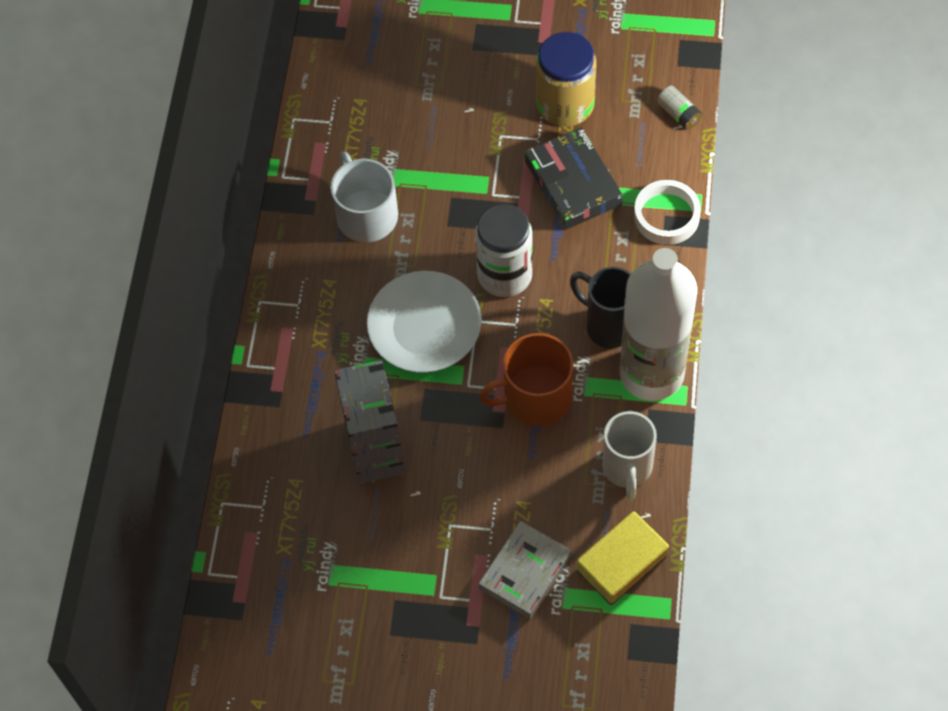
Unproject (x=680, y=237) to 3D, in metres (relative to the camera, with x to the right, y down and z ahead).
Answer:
(0.290, -0.165, 2.772)

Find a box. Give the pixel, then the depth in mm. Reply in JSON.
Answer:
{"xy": [573, 178], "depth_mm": 2799}

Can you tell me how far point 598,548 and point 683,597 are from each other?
788 millimetres

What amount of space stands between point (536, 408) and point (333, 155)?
0.524 metres

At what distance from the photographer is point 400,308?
9.002ft

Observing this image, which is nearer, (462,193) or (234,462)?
(234,462)

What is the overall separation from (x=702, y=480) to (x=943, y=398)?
452mm

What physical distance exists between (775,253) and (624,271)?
1.005 metres

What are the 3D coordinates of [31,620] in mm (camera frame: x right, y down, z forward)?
(-740, 443, 3306)

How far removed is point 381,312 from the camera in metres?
2.731

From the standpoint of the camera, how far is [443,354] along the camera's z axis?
270.6 centimetres

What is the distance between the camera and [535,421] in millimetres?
2650

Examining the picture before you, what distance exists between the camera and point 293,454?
2654 mm

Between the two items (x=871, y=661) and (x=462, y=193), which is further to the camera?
(x=871, y=661)

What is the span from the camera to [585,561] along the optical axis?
2534 mm

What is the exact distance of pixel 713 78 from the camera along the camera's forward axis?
9.536ft

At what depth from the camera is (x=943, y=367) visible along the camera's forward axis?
3468 millimetres
